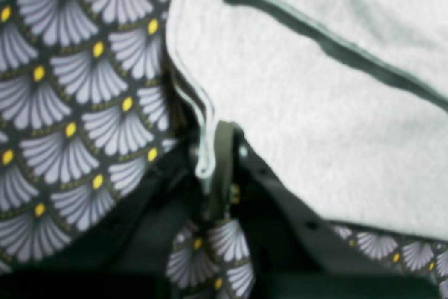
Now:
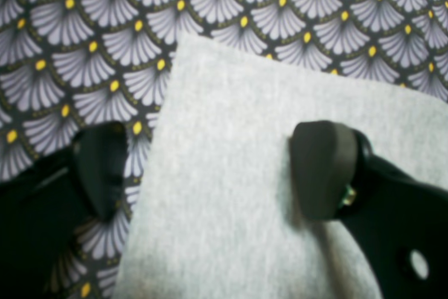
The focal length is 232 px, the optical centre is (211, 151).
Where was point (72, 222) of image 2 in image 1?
on the gripper
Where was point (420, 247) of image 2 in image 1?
on the gripper
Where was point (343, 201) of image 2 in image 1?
on the gripper
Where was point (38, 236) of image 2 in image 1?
on the gripper
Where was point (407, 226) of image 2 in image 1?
on the gripper
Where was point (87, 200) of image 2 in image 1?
on the gripper
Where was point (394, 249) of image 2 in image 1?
on the gripper
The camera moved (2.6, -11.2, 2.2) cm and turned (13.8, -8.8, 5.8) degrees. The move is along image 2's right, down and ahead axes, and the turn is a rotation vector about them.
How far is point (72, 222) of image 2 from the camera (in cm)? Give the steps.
Match in image 1: it moves with the camera, so can't triangulate
Depth by eye ≈ 7.2 cm
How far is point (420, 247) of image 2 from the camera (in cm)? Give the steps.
Match in image 1: it moves with the camera, so can't triangulate
Depth by eye ≈ 5.3 cm
